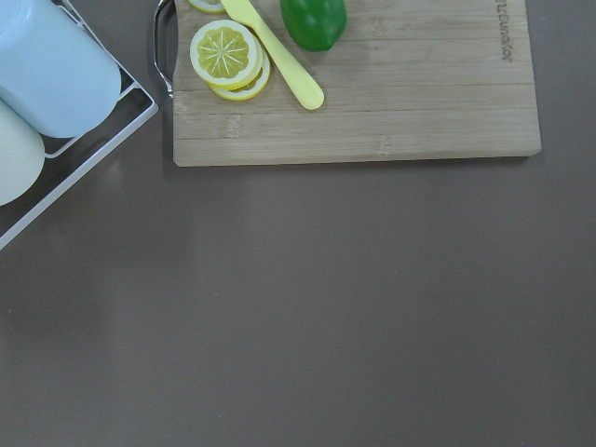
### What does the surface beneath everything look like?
It is a plain, smooth, dark grey-brown surface like a countertop or table.

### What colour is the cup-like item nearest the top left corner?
It is light blue.

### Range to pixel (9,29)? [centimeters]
23.6 centimetres

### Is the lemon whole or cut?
Cut into round slices

